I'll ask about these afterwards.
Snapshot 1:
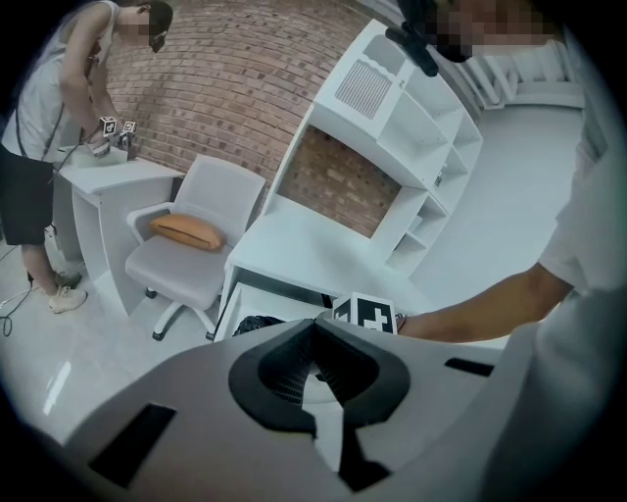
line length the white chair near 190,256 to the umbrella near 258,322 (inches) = 24
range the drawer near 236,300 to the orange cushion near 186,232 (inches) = 20
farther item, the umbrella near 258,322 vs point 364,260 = point 364,260
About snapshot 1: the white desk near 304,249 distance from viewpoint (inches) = 20
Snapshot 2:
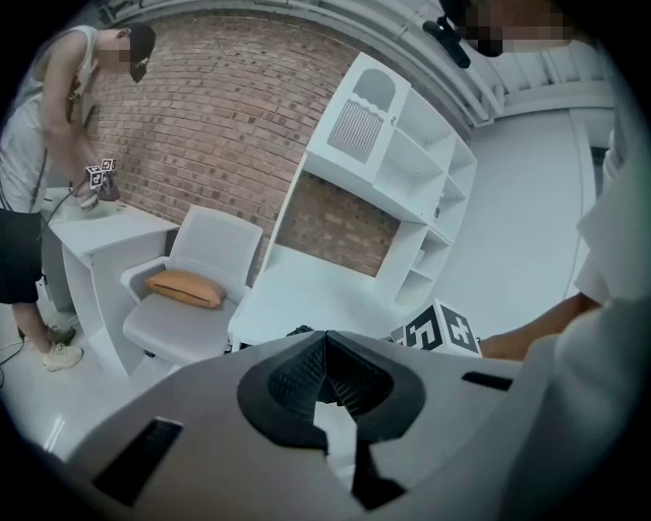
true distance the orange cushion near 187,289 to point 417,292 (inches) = 51
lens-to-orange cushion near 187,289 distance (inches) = 22
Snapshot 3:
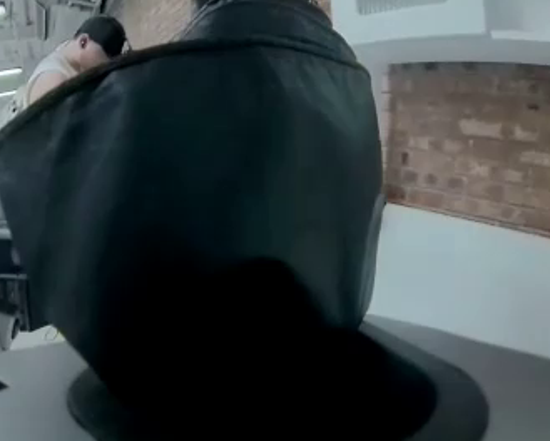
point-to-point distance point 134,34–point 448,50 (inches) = 92
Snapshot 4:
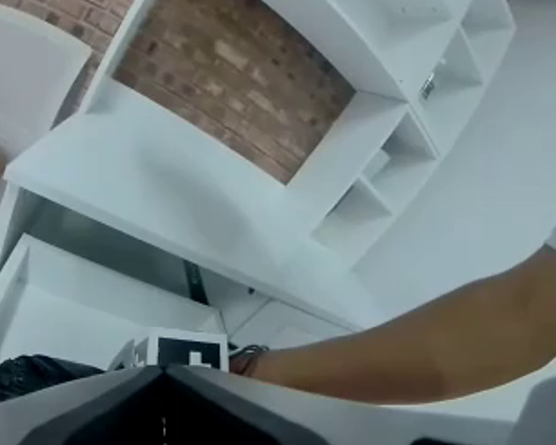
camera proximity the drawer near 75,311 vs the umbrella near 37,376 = umbrella
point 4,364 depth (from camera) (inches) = 6
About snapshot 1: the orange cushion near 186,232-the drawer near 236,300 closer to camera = drawer
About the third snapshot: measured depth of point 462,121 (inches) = 23
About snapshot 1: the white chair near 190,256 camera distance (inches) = 23
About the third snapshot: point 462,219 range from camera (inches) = 24
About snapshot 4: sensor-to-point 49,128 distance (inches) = 21
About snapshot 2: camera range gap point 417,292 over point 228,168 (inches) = 10
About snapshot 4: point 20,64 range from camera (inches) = 18
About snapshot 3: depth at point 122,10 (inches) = 67
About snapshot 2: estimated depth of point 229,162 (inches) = 26
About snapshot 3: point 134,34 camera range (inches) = 65
